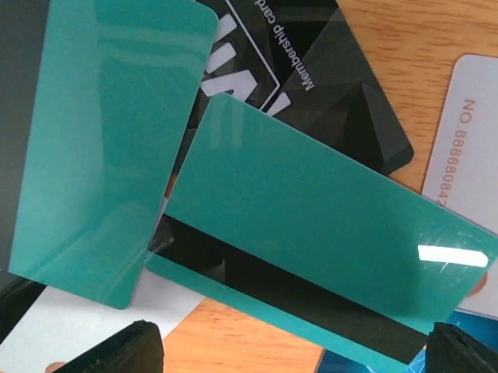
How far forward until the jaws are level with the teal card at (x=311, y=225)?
0.016 m
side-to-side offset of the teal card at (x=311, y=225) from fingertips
0.005 m right
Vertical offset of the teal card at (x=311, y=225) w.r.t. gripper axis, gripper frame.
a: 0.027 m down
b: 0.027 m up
b
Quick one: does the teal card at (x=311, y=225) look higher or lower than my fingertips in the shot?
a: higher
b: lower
a
